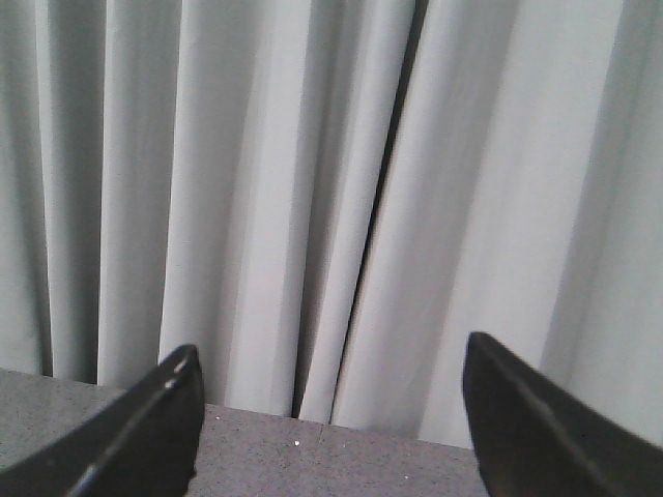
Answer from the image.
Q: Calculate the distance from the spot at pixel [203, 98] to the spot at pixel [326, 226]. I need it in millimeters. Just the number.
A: 215
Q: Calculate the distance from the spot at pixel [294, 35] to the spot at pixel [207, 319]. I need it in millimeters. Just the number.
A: 380
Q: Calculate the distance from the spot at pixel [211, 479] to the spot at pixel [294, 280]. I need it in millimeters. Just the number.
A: 239
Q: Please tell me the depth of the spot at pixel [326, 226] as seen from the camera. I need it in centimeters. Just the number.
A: 65.3
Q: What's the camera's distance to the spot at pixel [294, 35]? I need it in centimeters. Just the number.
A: 58.6
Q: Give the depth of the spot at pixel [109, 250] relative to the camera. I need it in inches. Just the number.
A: 26.3
